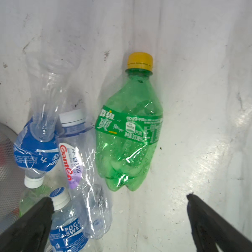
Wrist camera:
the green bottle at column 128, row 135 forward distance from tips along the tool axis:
8 cm
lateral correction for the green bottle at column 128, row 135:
Right
